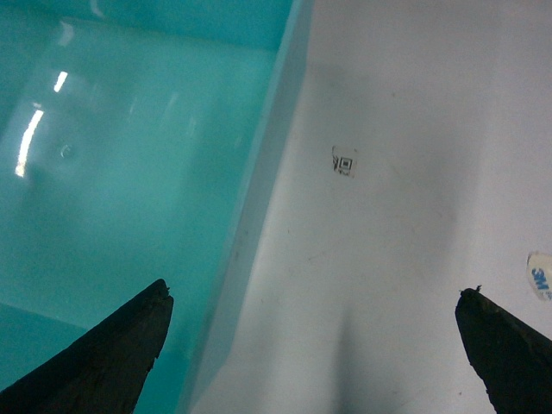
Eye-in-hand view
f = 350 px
Input: Say whether the small square sticker at <344, 163> is less than 30 centimetres from the pincer tips. Write 1 for yes and 0 for no.
Output: 1
